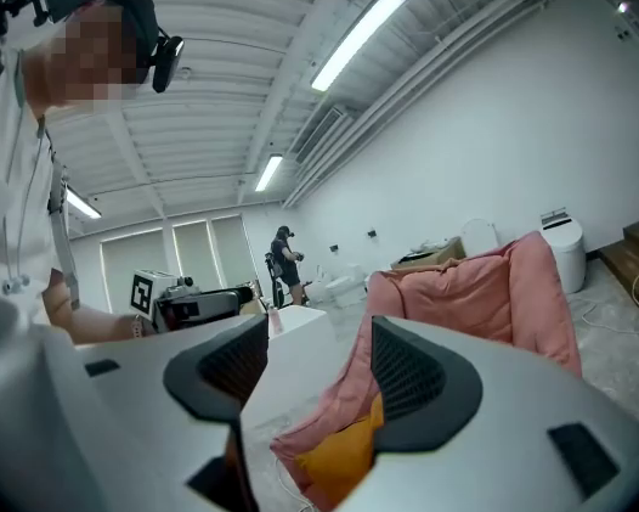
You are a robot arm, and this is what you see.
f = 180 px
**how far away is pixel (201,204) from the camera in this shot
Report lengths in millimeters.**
Pixel (201,204) sits about 3521 millimeters away.

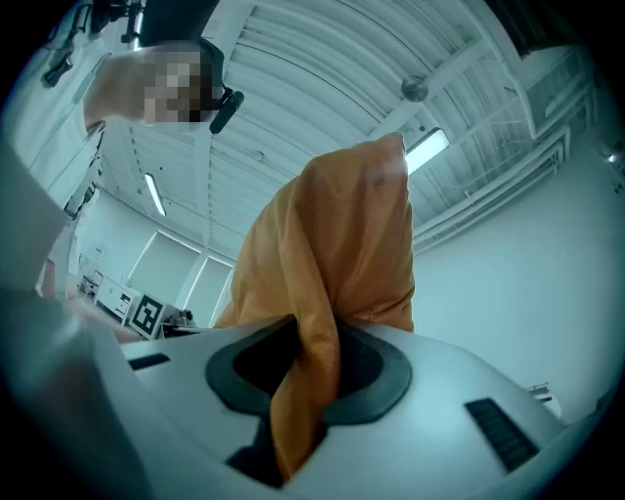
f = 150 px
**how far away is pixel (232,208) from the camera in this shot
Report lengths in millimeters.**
Pixel (232,208) sits about 2435 millimeters away.

